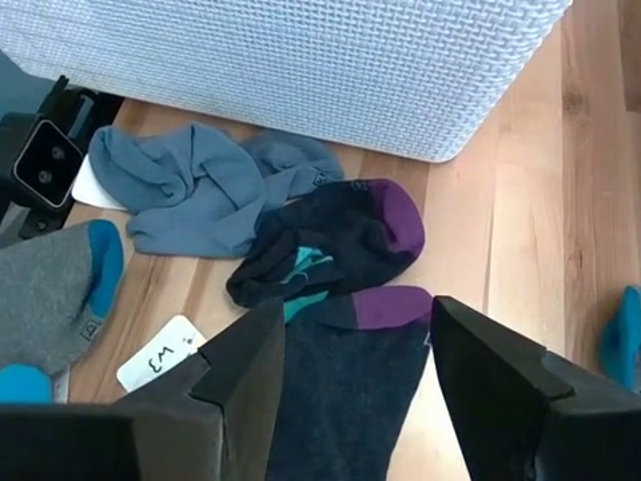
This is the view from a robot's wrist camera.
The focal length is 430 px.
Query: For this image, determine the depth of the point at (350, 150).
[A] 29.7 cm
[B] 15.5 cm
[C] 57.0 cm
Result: [A]
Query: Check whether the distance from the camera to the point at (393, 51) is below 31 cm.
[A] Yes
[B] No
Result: [A]
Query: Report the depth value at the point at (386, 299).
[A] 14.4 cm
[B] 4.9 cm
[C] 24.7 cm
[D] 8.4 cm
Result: [C]
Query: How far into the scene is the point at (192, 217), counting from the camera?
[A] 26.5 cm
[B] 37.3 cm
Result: [A]
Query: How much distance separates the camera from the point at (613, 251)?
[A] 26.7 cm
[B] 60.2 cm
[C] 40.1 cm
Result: [A]
